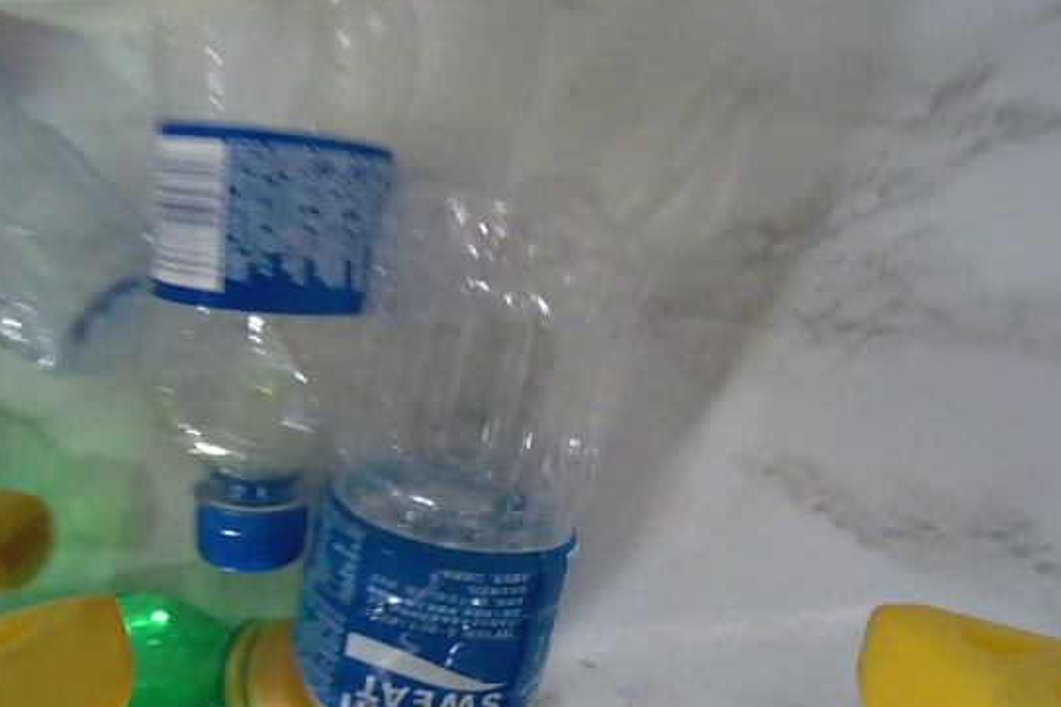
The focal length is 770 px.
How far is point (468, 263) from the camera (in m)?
0.217
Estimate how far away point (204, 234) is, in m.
0.173
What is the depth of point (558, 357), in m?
0.213
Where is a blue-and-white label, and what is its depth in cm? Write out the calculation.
Position in the image: (267, 216)
Edge pixels: (156, 209), (374, 233)
Span in the image = sqrt((374 - 156)^2 + (233 - 209)^2) = 219 px
Real span: about 5.0 cm
Depth = focal length * real span / span in the image = 770 * 5.0 / 219 = 17.6 cm
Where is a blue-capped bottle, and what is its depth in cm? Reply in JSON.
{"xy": [284, 55], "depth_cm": 22.6}
